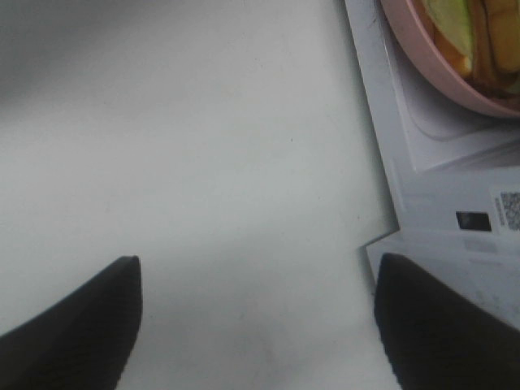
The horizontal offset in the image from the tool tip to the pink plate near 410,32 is 93 millimeters right.
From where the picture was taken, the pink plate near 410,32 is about 243 millimeters away.
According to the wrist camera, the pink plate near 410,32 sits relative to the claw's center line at 67 millimeters up.
